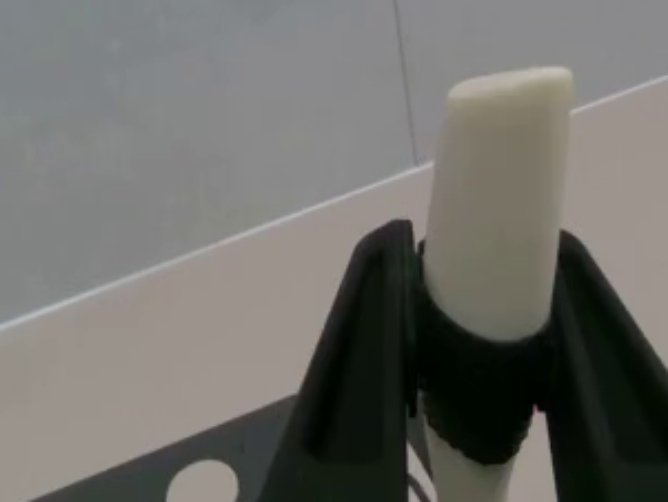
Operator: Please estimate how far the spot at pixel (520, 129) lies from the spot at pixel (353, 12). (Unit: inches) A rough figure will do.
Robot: I'd say 17 inches.
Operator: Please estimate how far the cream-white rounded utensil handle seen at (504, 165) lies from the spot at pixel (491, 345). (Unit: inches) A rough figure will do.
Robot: I'd say 1 inch.
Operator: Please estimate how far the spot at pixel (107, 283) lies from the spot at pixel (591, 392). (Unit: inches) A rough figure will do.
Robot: I'd say 18 inches.
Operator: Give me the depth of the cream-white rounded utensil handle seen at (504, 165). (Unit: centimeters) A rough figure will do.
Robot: That's 7 centimeters.
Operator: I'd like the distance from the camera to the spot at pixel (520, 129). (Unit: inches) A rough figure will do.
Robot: I'd say 3 inches.
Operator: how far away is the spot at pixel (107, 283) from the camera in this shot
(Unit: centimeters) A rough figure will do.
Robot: Estimated at 49 centimeters.
